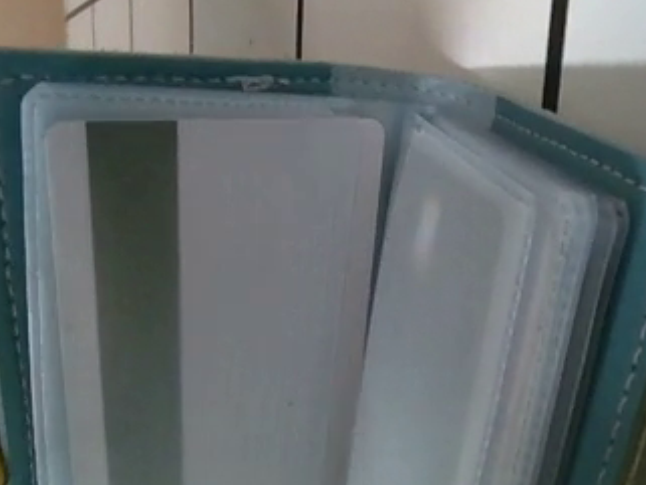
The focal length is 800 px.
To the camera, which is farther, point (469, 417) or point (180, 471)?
point (180, 471)

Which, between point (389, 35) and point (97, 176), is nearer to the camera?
point (97, 176)

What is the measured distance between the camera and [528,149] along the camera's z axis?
0.102 metres

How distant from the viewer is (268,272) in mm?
122

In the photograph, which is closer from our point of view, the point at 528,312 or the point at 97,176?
the point at 528,312

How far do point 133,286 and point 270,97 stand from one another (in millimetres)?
33

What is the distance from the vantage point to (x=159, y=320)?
11.9 centimetres

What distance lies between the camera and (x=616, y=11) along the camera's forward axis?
10.8cm

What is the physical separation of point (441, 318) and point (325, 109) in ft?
0.117

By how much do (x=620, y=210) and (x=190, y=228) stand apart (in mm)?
60

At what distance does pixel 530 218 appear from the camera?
87 mm

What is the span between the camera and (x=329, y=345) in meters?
0.130

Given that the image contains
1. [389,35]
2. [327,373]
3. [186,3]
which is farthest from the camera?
[186,3]

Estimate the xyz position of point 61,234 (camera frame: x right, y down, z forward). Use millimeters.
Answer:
(-34, -1, 111)

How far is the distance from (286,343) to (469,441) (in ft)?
0.129

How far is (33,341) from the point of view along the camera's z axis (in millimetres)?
115

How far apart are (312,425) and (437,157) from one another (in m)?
0.052

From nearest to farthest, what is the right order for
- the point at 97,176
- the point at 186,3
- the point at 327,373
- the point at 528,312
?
the point at 528,312 < the point at 97,176 < the point at 327,373 < the point at 186,3

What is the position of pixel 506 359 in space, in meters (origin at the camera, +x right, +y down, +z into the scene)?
(0.021, 0.014, 0.090)

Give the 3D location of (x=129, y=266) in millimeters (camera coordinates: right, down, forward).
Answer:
(-27, 4, 115)

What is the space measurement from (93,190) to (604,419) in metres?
0.071

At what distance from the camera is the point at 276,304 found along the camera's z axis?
0.408 feet

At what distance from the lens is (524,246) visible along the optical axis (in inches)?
3.46
